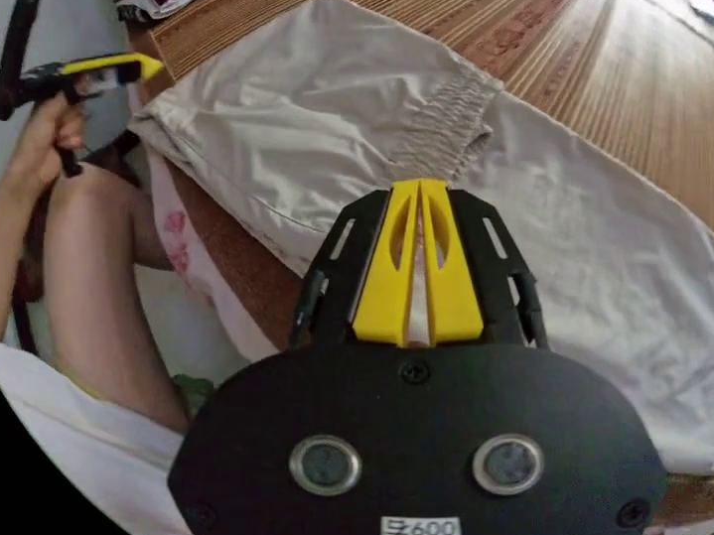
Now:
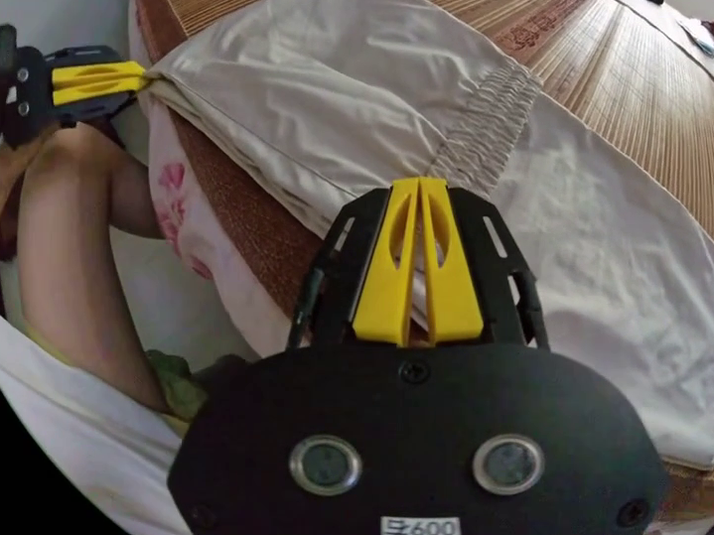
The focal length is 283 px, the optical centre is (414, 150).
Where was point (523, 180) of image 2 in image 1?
[499, 200]
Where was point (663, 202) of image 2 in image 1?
[662, 206]
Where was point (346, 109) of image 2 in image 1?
[317, 147]
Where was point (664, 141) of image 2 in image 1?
[667, 129]
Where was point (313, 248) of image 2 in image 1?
[296, 283]
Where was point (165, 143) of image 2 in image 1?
[165, 191]
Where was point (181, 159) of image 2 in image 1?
[179, 206]
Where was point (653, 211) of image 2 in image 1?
[651, 217]
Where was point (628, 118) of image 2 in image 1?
[625, 111]
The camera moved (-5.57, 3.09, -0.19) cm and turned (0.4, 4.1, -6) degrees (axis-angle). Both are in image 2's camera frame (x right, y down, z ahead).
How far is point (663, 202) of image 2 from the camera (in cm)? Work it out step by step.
In image 1: (662, 206)
Lens distortion: too large to triangulate
Depth ≈ 28.7 cm
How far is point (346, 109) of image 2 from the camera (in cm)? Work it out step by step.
In image 1: (317, 147)
Lens distortion: small
With the camera's turn undone = (317, 147) rotated by (-0.4, -4.1, 6) degrees = (295, 137)
Disparity in x = 295 - 346 = -51 px
Pixels from centre = 295 - 414 = -119 px
Depth = (focal length · move right - pixels from centre · move ahead) / disparity = (283 · (-5.57) - (-119) · (-0.19)) / (-51) = (-1576.31 - 22.61) / (-51) = -1598.92 / (-51) = 31.4 cm
